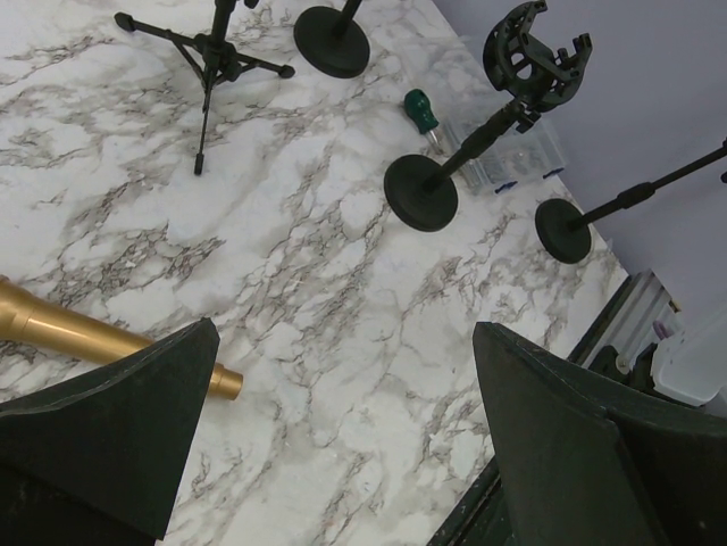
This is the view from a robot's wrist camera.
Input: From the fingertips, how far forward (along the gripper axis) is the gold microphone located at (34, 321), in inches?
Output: 4.3 in
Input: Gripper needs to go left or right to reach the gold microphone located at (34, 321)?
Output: Left
